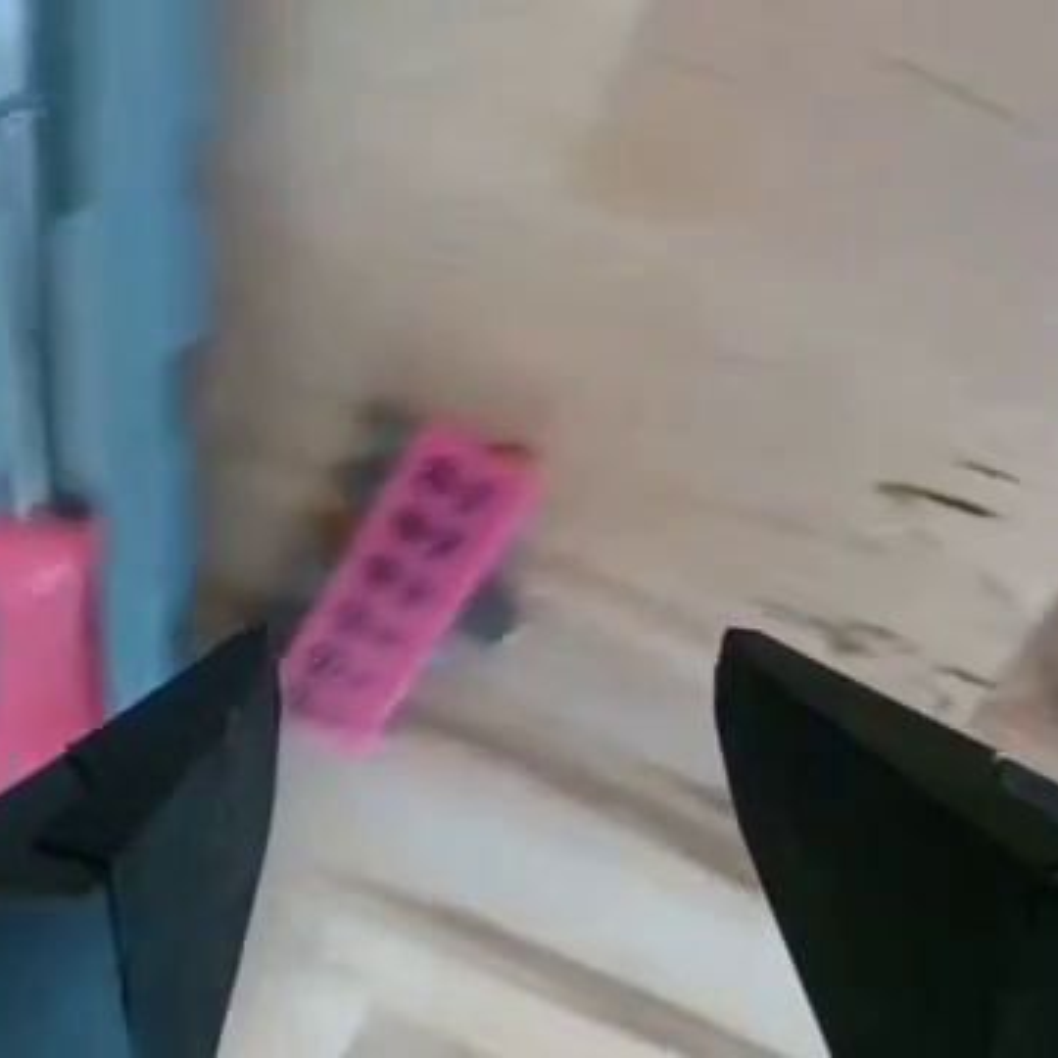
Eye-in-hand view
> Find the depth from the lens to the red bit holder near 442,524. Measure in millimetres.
132 mm
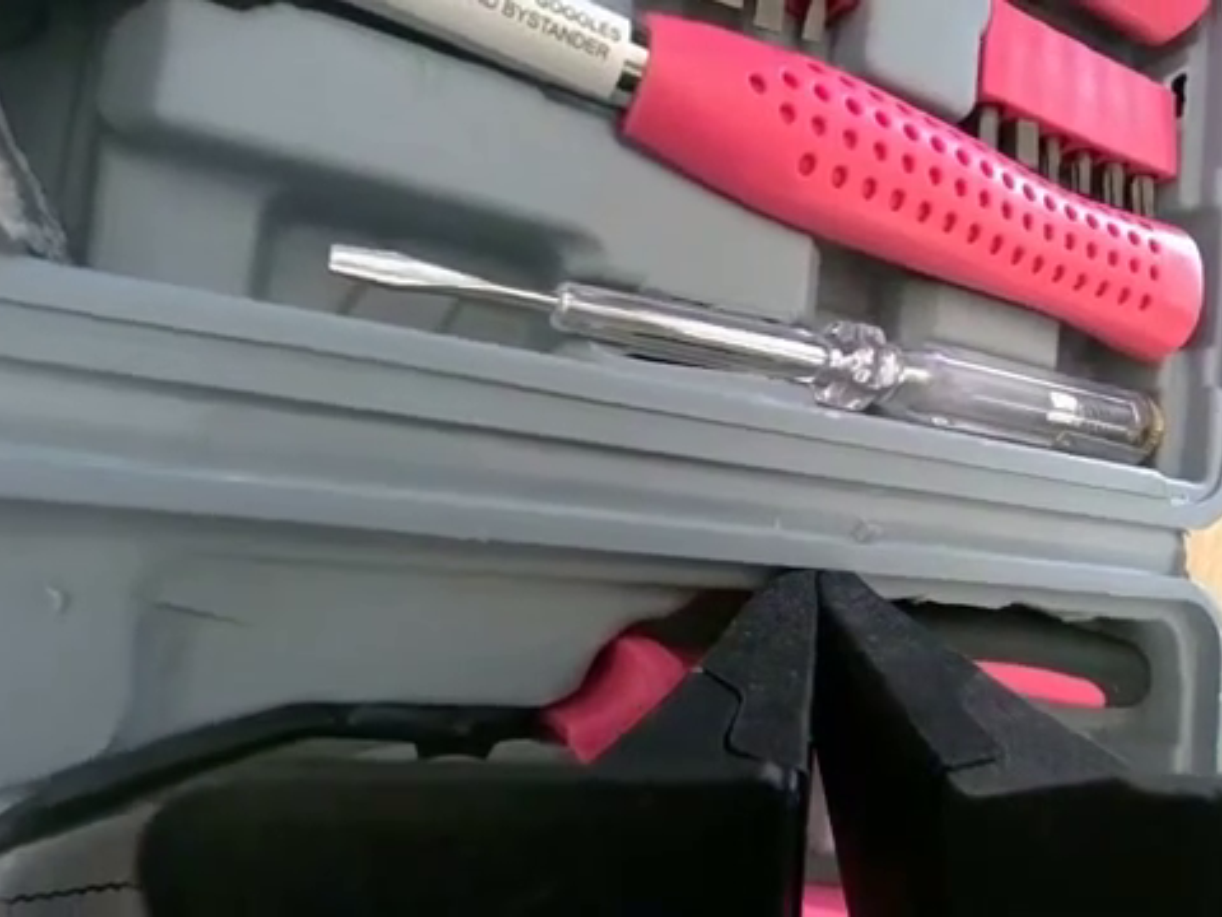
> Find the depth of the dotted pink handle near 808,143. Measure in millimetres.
105 mm
